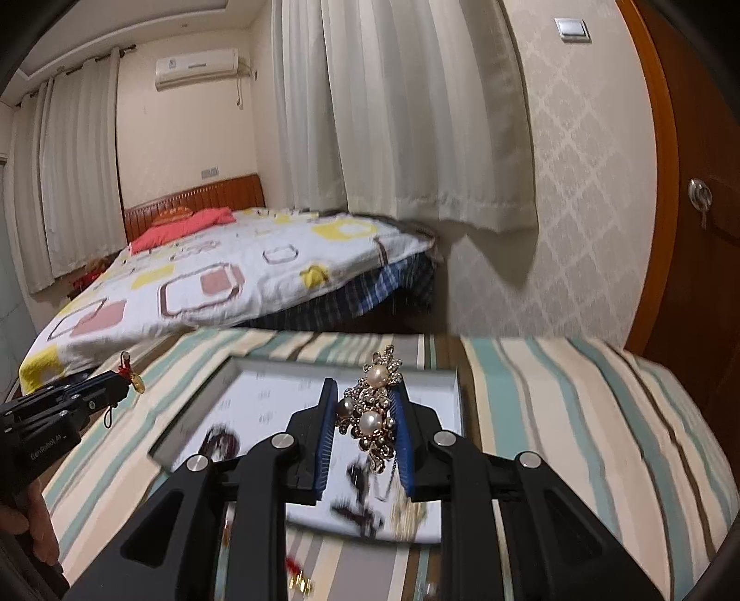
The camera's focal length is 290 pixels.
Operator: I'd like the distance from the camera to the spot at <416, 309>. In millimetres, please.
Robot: 1140mm
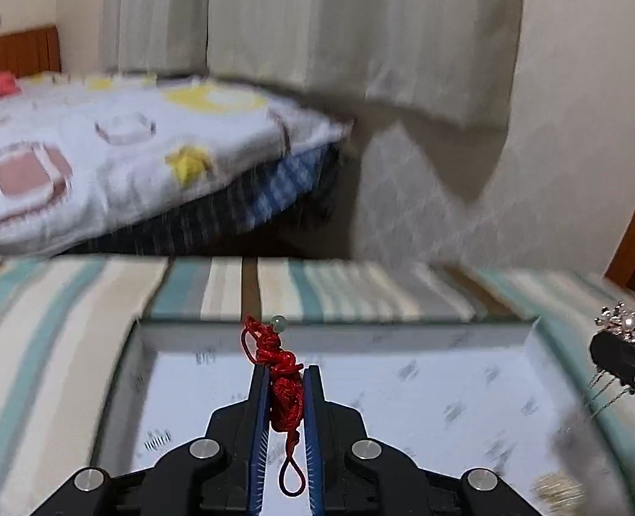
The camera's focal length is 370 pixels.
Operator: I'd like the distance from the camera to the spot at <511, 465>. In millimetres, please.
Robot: 199mm
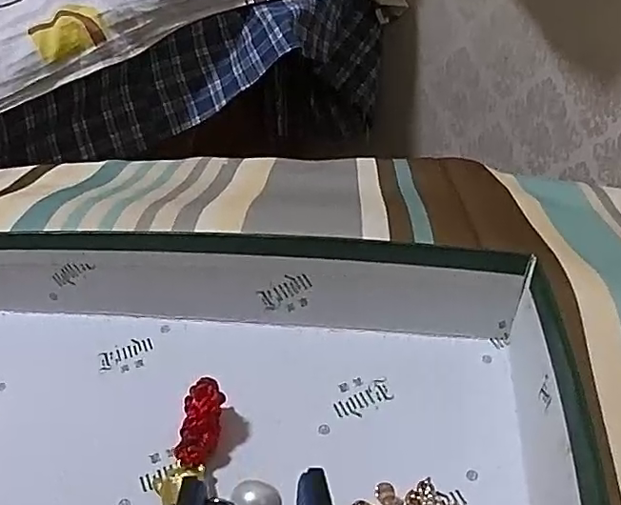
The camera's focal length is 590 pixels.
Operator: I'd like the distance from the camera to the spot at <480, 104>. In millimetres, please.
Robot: 789mm
